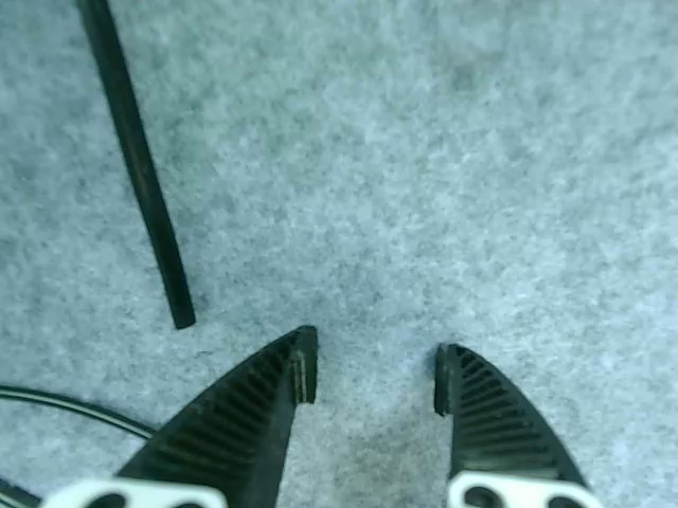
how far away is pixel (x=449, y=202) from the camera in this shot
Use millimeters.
144mm
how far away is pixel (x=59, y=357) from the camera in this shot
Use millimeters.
169mm
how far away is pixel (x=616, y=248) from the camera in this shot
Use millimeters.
144mm
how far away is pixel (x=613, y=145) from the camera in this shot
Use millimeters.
135mm
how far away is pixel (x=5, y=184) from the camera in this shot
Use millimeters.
151mm
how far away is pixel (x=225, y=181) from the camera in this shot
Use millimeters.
146mm
